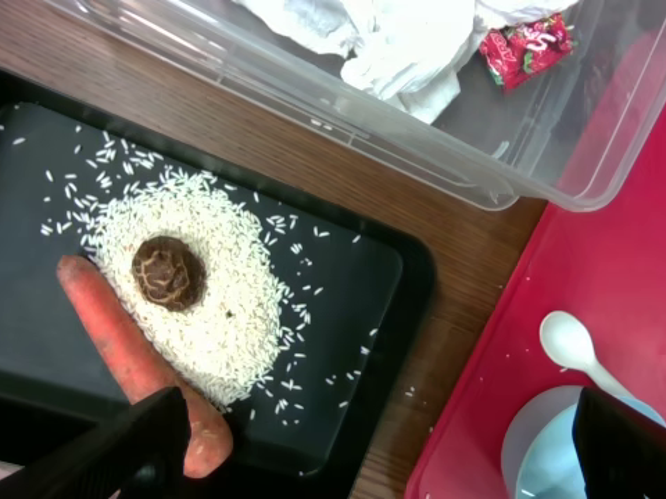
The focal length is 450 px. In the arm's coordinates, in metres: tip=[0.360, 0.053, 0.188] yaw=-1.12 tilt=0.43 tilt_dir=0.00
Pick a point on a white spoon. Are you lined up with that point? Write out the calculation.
White spoon: at (565, 337)
Going straight down, the gripper lands at: (323, 280)
Error right in the image ~ 0.173 m
Error up in the image ~ -0.044 m
Image right, in the arm's axes = (cos(yaw), sin(yaw)) = (cos(-1.12), sin(-1.12)) = (0.436, -0.900)
Image up, in the arm's axes = (-sin(yaw), cos(yaw)) = (0.900, 0.436)
Move = error right * image right + error up * image up = 0.173 * (0.436, -0.900) + (-0.044) * (0.900, 0.436) = (0.036, -0.175) m
New position = tip + move = (0.360, 0.053) + (0.036, -0.175) = (0.396, -0.122) m
Length of the move = sqrt(0.036**2 + (-0.175)**2) = 0.179 m
Lined up (within 0.02 m)? 0.179 >= 0.02, so no
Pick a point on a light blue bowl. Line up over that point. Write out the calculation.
Light blue bowl: at (548, 477)
Going straight down, the gripper lands at: (323, 280)
Error right in the image ~ 0.149 m
Error up in the image ~ -0.133 m
Image right, in the arm's axes = (cos(yaw), sin(yaw)) = (cos(-1.12), sin(-1.12)) = (0.436, -0.900)
Image up, in the arm's axes = (-sin(yaw), cos(yaw)) = (0.900, 0.436)
Move = error right * image right + error up * image up = 0.149 * (0.436, -0.900) + (-0.133) * (0.900, 0.436) = (-0.055, -0.192) m
New position = tip + move = (0.360, 0.053) + (-0.055, -0.192) = (0.305, -0.139) m
Length of the move = sqrt((-0.055)**2 + (-0.192)**2) = 0.200 m
Lined up to begin with (within 0.02 m)? 0.200 >= 0.02, so no
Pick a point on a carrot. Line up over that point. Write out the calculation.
Carrot: at (142, 372)
Going straight down, the gripper lands at: (323, 280)
Error right in the image ~ -0.103 m
Error up in the image ~ -0.047 m
Image right, in the arm's axes = (cos(yaw), sin(yaw)) = (cos(-1.12), sin(-1.12)) = (0.436, -0.900)
Image up, in the arm's axes = (-sin(yaw), cos(yaw)) = (0.900, 0.436)
Move = error right * image right + error up * image up = -0.103 * (0.436, -0.900) + (-0.047) * (0.900, 0.436) = (-0.087, 0.072) m
New position = tip + move = (0.360, 0.053) + (-0.087, 0.072) = (0.273, 0.125) m
Length of the move = sqrt((-0.087)**2 + 0.072**2) = 0.113 m
Lined up to begin with (within 0.02 m)? 0.113 >= 0.02, so no
